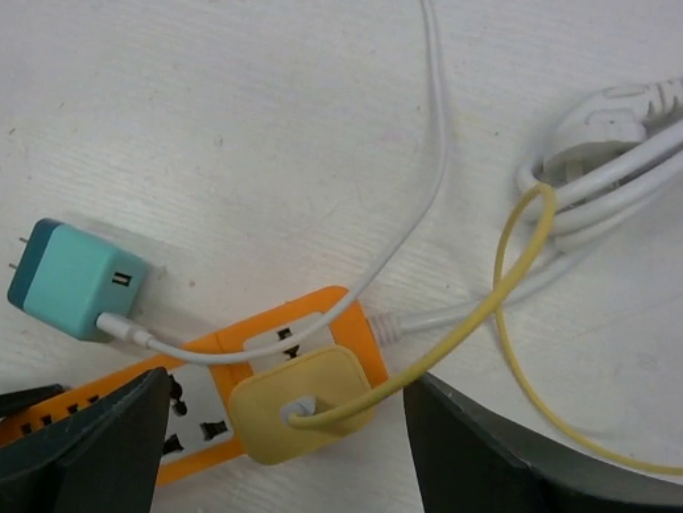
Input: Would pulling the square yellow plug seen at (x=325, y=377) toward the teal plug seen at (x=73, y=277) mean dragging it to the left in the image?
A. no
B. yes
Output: B.
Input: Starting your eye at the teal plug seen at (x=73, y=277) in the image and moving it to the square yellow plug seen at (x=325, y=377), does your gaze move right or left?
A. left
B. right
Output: B.
